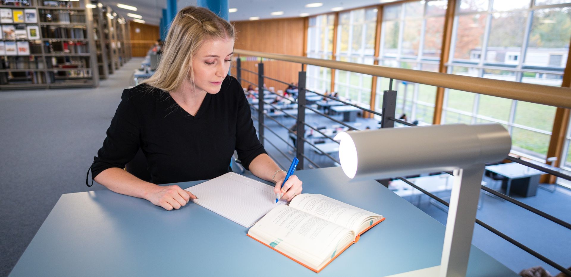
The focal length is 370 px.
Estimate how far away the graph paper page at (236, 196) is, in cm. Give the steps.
Edge pixels: (189, 187), (259, 220)
Physical size ≈ 19.5 cm
Size in pixels = √((259 - 189)² + (220 - 187)²) = 77 px
Distance from the camera = focal length · physical size / size in pixels = 370 · 19.5 / 77 = 93.7 cm
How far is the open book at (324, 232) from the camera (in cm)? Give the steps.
Edge pixels: (247, 234), (384, 217)
Physical size ≈ 27.8 cm
Size in pixels = √((384 - 247)² + (234 - 217)²) = 138 px
Distance from the camera = focal length · physical size / size in pixels = 370 · 27.8 / 138 = 74.5 cm
